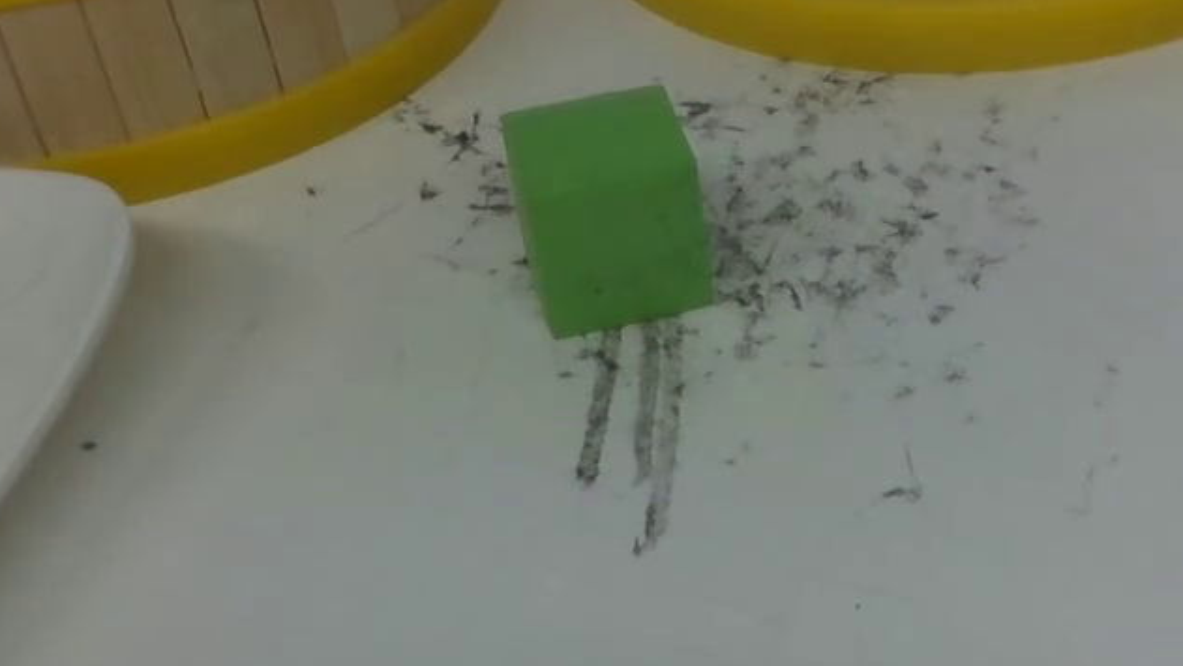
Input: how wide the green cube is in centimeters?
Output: 3.6 centimeters
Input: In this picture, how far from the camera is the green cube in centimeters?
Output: 33.4 centimeters
